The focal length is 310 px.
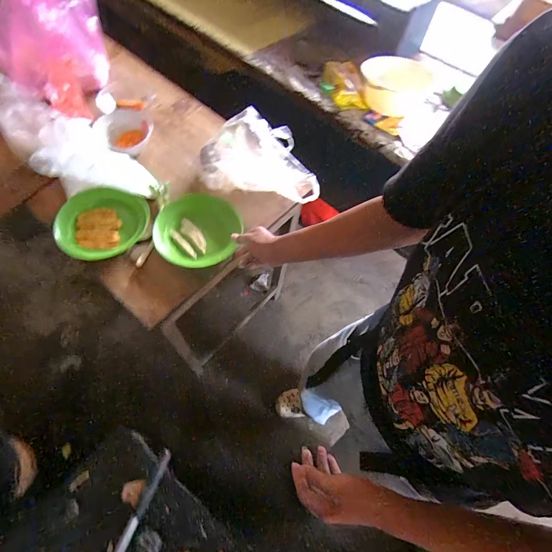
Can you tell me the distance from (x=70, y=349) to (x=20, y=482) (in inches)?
19.52

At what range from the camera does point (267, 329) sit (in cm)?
148.5

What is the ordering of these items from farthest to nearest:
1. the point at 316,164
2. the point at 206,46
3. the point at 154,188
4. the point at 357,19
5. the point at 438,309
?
the point at 357,19 → the point at 206,46 → the point at 316,164 → the point at 154,188 → the point at 438,309

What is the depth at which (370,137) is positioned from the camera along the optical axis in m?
1.070

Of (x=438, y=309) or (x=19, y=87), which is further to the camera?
(x=19, y=87)

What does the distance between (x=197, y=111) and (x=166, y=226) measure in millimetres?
476

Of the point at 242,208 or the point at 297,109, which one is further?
the point at 297,109

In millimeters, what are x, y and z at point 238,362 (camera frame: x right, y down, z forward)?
(-178, 406, 1383)

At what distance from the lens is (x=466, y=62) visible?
1.460m

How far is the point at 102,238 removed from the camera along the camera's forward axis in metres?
0.759

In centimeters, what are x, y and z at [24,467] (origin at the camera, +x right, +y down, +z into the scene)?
(-91.5, 69.8, 101.8)

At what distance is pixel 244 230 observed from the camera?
0.838 metres

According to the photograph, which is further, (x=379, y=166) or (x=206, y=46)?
(x=206, y=46)

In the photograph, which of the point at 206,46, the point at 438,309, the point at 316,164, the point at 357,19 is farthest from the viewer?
the point at 357,19

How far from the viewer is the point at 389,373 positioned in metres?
0.373

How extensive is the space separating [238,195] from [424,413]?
2.272 feet

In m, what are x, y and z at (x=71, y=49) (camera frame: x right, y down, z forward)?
(-0.595, -0.651, 0.930)

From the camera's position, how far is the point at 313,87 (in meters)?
1.162

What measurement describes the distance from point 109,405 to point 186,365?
346 mm

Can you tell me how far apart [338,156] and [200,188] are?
0.499 meters

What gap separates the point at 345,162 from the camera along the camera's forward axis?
1075mm

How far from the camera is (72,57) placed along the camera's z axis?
94.5 cm

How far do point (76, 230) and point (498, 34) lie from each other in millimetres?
1816
